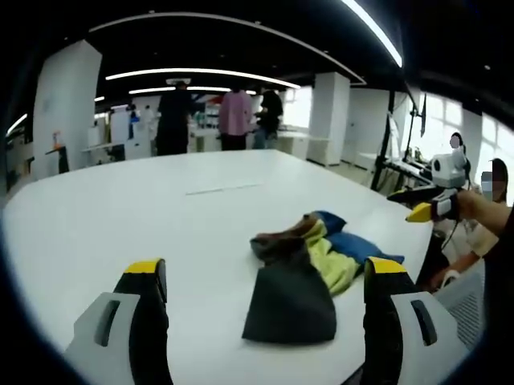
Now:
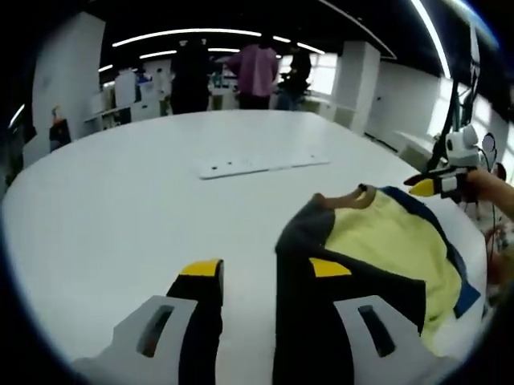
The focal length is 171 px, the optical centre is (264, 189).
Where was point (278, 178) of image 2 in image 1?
[227, 194]
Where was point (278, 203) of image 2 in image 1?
[223, 204]
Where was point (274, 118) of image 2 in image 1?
[239, 157]
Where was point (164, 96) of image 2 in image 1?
[153, 136]
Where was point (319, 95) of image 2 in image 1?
[294, 128]
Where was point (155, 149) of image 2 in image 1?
[156, 180]
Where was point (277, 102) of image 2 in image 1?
[253, 139]
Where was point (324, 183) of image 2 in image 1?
[255, 195]
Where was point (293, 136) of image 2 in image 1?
[247, 170]
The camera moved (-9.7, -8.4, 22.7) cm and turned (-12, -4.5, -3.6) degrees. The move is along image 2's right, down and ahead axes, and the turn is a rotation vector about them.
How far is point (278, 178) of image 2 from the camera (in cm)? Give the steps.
Match in image 1: (227, 194)
Lens distortion: small
Without the rotation = (227, 194) rotated by (12, 4.5, 3.6) degrees = (241, 156)
Disparity in x = 241 - 278 = -37 px
Pixels from centre = 241 - 264 = -23 px
Depth = (focal length * move right - pixels from centre * move ahead) / disparity = (171 * (-9.7) - (-23) * 22.7) / (-37) = (-1658.7 - (-522.1)) / (-37) = -1136.6 / (-37) = 30.7 cm
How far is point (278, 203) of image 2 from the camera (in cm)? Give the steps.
Match in image 1: (223, 204)
Lens distortion: small
Without the rotation = (223, 204) rotated by (12, 4.5, 3.6) degrees = (237, 166)
Disparity in x = 237 - 278 = -41 px
Pixels from centre = 237 - 264 = -27 px
Depth = (focal length * move right - pixels from centre * move ahead) / disparity = (171 * (-9.7) - (-27) * 22.7) / (-41) = (-1658.7 - (-612.9)) / (-41) = -1045.8 / (-41) = 25.5 cm
